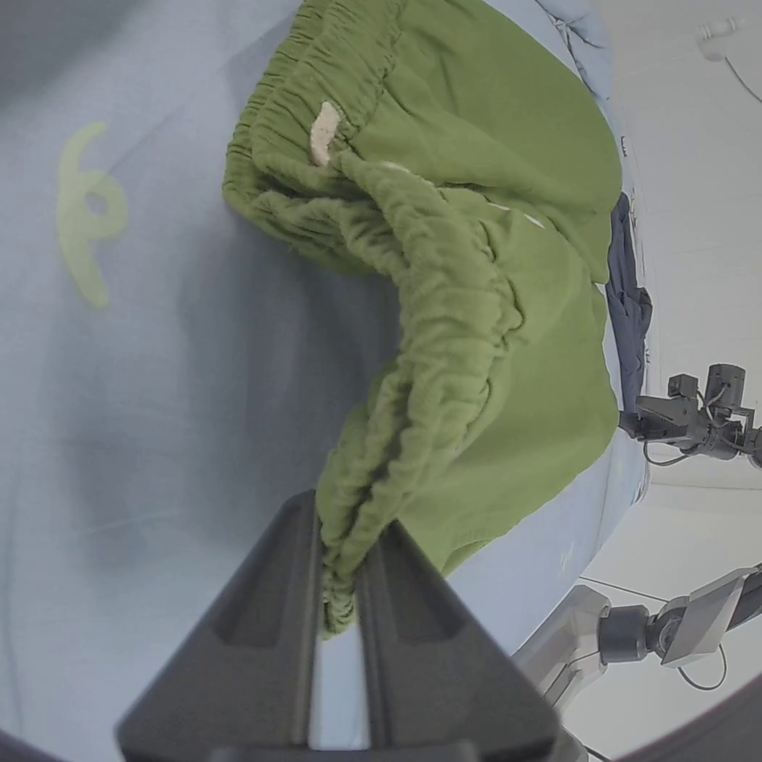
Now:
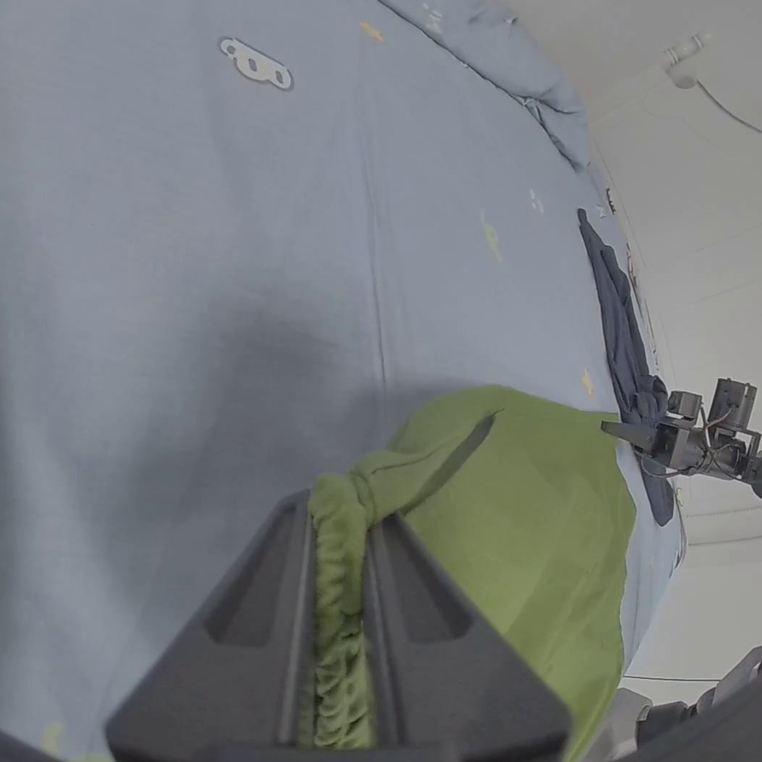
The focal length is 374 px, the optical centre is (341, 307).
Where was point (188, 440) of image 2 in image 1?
[284, 6]
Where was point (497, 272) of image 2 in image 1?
hidden
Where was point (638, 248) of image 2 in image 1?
[642, 194]
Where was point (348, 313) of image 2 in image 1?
hidden
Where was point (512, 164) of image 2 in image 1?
hidden
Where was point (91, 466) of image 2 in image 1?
out of view
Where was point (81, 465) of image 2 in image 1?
out of view
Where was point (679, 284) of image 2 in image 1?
[675, 232]
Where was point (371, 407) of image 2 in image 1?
hidden
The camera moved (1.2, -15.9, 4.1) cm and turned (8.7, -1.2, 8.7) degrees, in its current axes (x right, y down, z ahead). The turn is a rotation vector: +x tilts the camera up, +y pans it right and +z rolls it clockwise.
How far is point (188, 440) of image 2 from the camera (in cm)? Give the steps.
In image 1: (284, 6)
Lens distortion: too large to triangulate
Depth ≈ 12.3 cm
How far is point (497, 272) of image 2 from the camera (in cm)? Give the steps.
In image 1: hidden, so can't triangulate
Depth ≈ 31.3 cm
